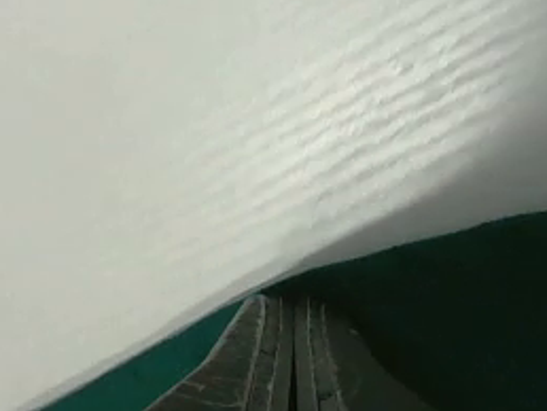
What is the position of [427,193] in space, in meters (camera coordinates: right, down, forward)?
(0.025, -0.002, 0.133)

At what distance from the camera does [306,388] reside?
0.354 feet

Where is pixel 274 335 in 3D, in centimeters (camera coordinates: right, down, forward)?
(0.0, 1.9, 12.0)

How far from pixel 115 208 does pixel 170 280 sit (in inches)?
0.70

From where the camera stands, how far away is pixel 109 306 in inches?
6.71

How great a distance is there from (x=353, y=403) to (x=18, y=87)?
0.345ft

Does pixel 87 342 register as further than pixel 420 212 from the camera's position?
Yes

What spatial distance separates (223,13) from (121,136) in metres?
0.032

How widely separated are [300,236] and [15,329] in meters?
0.076

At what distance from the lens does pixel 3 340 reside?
0.188m

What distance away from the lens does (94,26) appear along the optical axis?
0.153 m

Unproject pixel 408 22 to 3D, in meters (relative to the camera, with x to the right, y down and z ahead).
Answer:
(0.021, -0.028, 0.127)

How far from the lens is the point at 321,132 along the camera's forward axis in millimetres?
139

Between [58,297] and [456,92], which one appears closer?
[456,92]

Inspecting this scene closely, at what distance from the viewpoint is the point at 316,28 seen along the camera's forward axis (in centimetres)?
13.5

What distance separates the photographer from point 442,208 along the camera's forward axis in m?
0.132

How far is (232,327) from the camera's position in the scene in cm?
12.4

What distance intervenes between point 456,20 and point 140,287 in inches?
3.18

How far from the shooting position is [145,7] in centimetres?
14.7

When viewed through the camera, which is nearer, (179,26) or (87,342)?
(179,26)
